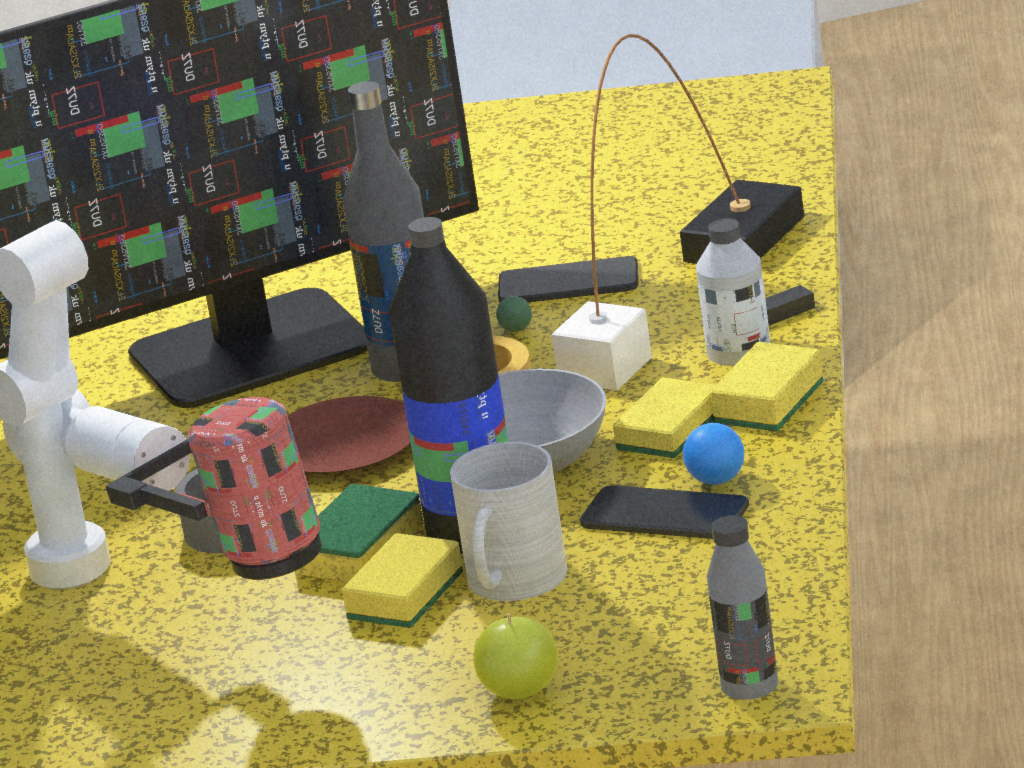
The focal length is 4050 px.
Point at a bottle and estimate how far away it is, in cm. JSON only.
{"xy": [731, 295], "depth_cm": 390.8}
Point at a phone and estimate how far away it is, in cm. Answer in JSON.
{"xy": [569, 279], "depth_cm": 414.6}
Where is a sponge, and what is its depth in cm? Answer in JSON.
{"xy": [767, 386], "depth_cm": 381.7}
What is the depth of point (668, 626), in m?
3.52
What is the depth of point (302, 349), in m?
4.08
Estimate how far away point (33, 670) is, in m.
3.60
